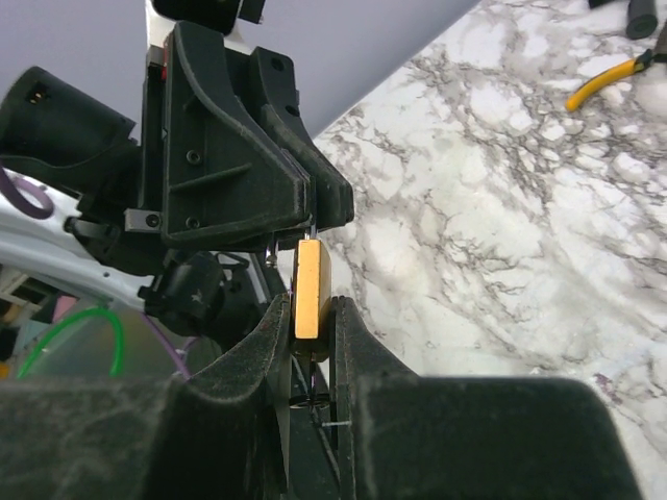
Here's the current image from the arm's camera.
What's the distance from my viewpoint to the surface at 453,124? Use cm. around 52.7 centimeters
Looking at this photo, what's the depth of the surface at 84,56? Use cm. around 52.8 centimeters
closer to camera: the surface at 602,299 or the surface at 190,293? the surface at 602,299
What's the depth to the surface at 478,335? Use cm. around 37.7 centimeters
